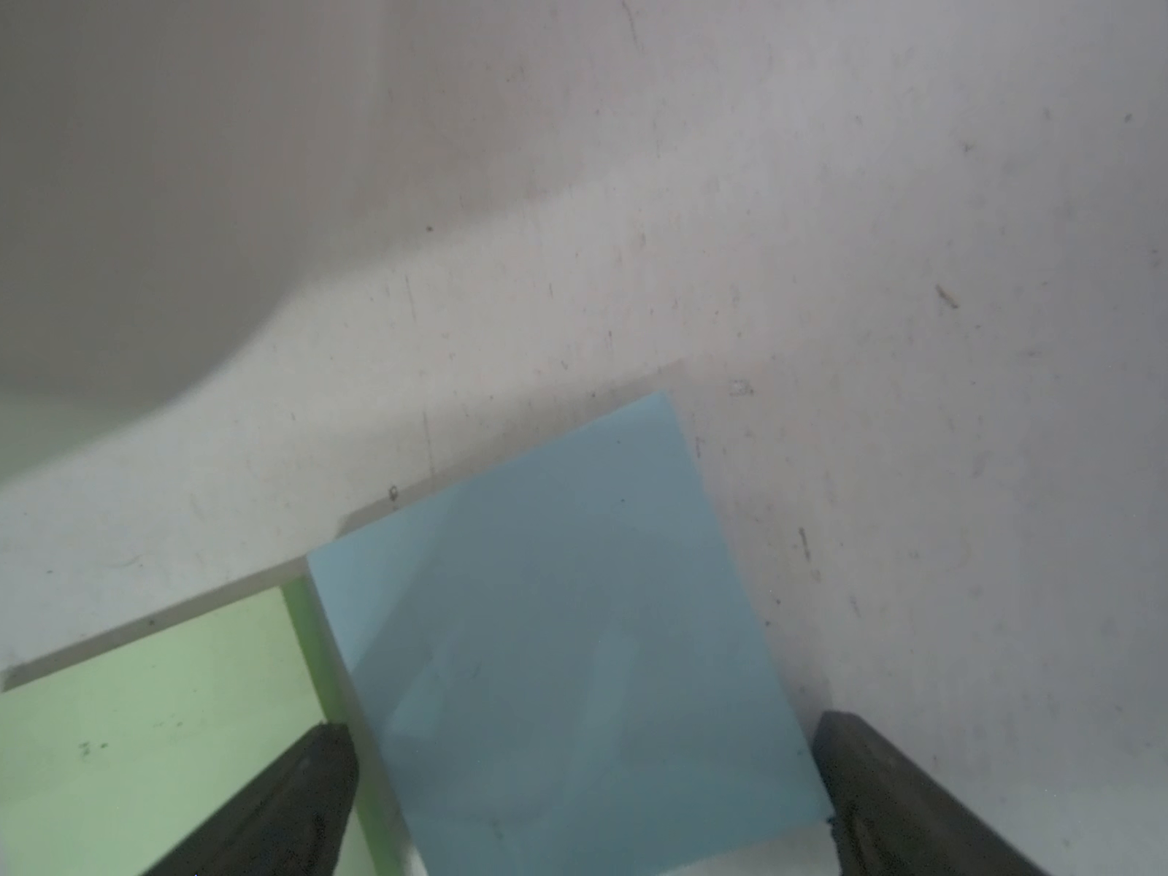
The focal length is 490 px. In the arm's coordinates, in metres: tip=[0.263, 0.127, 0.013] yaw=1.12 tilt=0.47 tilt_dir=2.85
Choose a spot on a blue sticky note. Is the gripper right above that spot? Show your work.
Blue sticky note: at (560, 623)
Spot straight below the gripper: (569, 736)
Offset right in the picture ≈ -0.002 m
Offset up in the picture ≈ 0.021 m
Picture right, in the arm's axes = (cos(yaw), sin(yaw)) = (cos(1.12), sin(1.12)) = (0.436, 0.900)
Picture up, in the arm's axes = (-sin(yaw), cos(yaw)) = (-0.900, 0.436)
Move = offset right × picture right + offset up × picture up = -0.002 × (0.436, 0.900) + 0.021 × (-0.900, 0.436) = (-0.020, 0.007) m
Target = tip + move = (0.263, 0.127) + (-0.020, 0.007) = (0.243, 0.134) m
Length of the move = √((-0.020)² + 0.007²) = 0.021 m
Lined up (within 0.02 m)? 0.021 ≥ 0.02, so no
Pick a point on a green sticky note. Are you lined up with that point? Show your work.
Green sticky note: at (136, 759)
Spot straight below the gripper: (569, 736)
Offset right in the picture ≈ -0.092 m
Offset up in the picture ≈ -0.010 m
Picture right, in the arm's axes = (cos(yaw), sin(yaw)) = (cos(1.12), sin(1.12)) = (0.436, 0.900)
Picture up, in the arm's axes = (-sin(yaw), cos(yaw)) = (-0.900, 0.436)
Move = offset right × picture right + offset up × picture up = -0.092 × (0.436, 0.900) + (-0.010) × (-0.900, 0.436) = (-0.031, -0.087) m
Target = tip + move = (0.263, 0.127) + (-0.031, -0.087) = (0.232, 0.040) m
Length of the move = √((-0.031)² + (-0.087)²) = 0.092 m
Lined up (within 0.02 m)? 0.092 ≥ 0.02, so no
